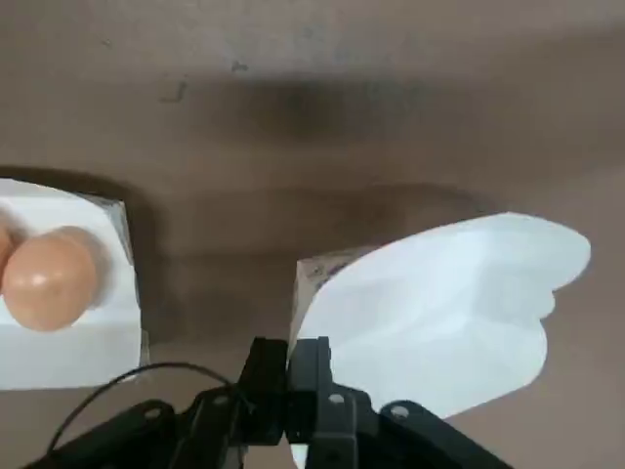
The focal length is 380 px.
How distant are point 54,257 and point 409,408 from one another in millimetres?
193

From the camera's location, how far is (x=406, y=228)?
0.792 feet

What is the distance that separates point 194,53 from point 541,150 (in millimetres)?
206

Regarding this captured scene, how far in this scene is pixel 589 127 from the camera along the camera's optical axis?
22.5cm

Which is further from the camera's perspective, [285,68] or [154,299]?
[154,299]

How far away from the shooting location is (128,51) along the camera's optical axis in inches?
7.22

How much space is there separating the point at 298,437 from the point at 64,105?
0.193m

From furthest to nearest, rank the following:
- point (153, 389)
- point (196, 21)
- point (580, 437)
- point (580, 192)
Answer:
point (580, 437), point (153, 389), point (580, 192), point (196, 21)

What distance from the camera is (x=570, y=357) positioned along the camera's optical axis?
30.6 cm

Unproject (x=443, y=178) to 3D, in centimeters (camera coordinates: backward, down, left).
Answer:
(-22.9, -3.7, -7.8)

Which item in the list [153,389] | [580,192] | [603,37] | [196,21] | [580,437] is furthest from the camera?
[580,437]

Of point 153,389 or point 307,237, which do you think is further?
point 153,389

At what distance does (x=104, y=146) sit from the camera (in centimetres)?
20.1

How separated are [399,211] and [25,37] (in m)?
0.213

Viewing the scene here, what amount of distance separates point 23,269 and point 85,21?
0.127m

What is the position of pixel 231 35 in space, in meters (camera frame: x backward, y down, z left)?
(-0.185, -0.100, 0.041)

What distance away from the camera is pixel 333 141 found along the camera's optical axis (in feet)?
0.699

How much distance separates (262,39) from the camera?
0.187 meters

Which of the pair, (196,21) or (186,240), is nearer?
(196,21)

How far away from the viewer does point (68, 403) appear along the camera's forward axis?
0.891 ft

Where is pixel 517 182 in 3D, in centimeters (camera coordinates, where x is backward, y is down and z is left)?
(-23.5, -3.5, -12.6)

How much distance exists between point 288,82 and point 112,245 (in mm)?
137

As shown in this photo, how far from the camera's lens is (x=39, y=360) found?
0.226 m
